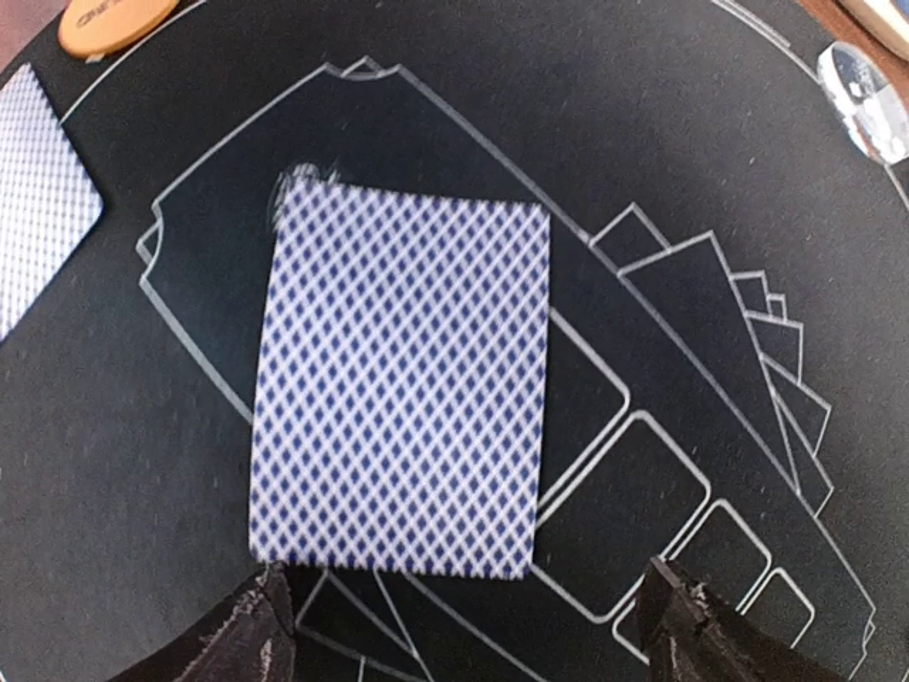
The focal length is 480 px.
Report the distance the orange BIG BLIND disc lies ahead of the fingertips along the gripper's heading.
69 mm
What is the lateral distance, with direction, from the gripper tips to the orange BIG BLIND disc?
left by 119 mm
